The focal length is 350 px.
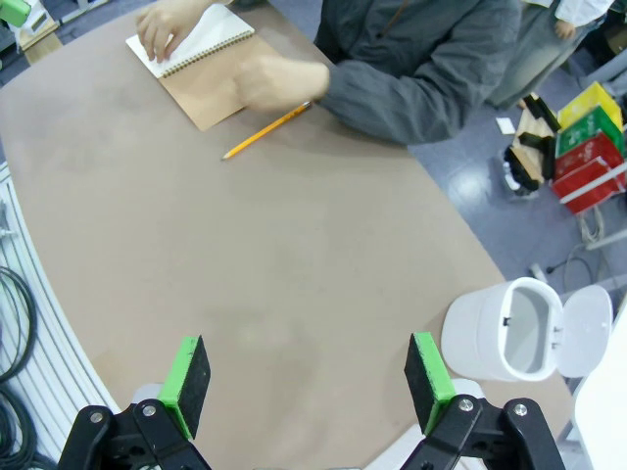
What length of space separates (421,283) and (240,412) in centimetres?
31.9

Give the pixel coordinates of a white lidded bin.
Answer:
[509, 334]

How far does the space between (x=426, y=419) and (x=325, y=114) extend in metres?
0.55

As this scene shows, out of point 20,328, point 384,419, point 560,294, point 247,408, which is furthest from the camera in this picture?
point 560,294

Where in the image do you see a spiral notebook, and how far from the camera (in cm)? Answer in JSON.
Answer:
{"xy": [191, 54], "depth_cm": 54.8}

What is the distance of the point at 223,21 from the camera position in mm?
587

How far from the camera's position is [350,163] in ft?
1.81

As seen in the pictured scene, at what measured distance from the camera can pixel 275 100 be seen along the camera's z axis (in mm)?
468

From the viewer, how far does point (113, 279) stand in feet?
1.41

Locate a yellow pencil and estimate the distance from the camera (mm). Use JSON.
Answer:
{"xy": [266, 130], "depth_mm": 532}

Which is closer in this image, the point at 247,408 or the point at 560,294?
the point at 247,408

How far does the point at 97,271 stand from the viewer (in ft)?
1.40

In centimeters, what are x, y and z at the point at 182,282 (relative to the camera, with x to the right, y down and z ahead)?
(-17.3, 5.3, 45.0)

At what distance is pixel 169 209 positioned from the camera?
1.553ft

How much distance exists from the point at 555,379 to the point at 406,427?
0.33 m

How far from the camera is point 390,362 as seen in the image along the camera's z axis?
18.77 inches

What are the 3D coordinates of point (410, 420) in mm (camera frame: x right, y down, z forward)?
(141, 257, 458)

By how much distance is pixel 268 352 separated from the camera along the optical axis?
1.472ft

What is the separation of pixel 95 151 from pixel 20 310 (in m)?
0.34

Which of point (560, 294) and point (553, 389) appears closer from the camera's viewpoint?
point (553, 389)
